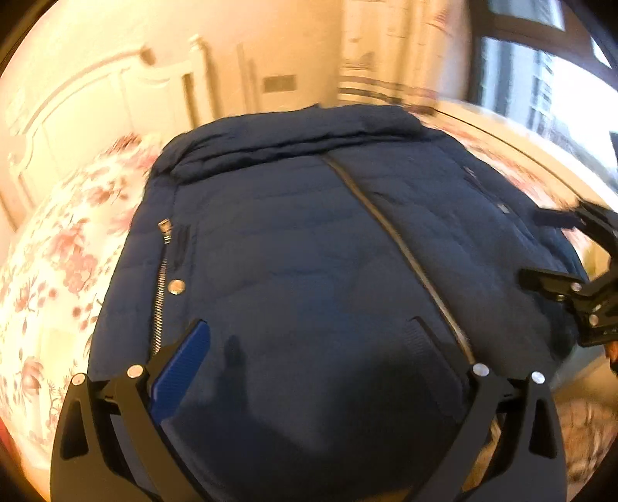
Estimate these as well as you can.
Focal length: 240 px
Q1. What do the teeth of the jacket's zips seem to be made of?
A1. They seem to be made of brass-coloured metal.

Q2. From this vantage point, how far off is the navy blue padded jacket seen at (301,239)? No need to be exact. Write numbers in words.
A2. nineteen centimetres

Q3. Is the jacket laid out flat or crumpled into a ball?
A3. It is laid out flat.

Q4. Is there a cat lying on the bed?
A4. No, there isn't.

